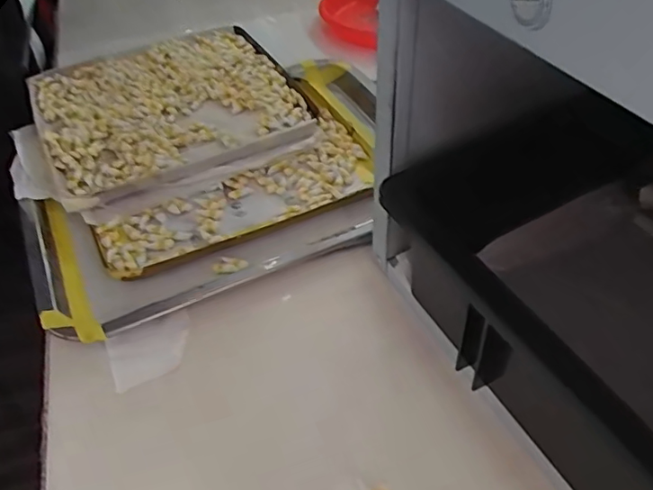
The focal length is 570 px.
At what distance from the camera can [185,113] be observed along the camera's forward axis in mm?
533

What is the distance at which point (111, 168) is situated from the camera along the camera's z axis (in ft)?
1.55

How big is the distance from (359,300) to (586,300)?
0.500 feet

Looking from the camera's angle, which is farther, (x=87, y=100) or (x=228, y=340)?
(x=87, y=100)

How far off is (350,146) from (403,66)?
0.663 ft

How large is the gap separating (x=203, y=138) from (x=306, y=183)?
104 millimetres

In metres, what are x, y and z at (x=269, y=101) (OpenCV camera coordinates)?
(-0.054, -0.136, 0.543)

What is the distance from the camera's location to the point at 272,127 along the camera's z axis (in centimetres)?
51.2

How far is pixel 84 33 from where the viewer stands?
804 mm

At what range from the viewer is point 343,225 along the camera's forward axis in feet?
1.47

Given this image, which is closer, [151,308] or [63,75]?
[151,308]

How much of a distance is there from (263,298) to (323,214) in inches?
3.51

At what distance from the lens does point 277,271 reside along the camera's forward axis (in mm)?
424

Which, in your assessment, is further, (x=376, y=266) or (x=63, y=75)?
(x=63, y=75)

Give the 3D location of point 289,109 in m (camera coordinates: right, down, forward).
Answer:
(-0.035, -0.126, 0.533)

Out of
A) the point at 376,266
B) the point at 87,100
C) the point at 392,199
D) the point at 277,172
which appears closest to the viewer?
the point at 392,199

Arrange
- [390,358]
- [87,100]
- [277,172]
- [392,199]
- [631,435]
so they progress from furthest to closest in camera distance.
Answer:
[87,100] → [277,172] → [390,358] → [392,199] → [631,435]

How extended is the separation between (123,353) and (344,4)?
1.776ft

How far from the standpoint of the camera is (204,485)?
0.32 m

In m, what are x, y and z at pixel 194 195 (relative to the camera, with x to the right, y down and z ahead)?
(-0.110, -0.042, 0.476)

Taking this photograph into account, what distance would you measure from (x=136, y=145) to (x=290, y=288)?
0.20 m

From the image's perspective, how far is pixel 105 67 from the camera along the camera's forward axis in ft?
1.92

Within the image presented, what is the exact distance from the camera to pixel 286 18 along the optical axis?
74.6 cm
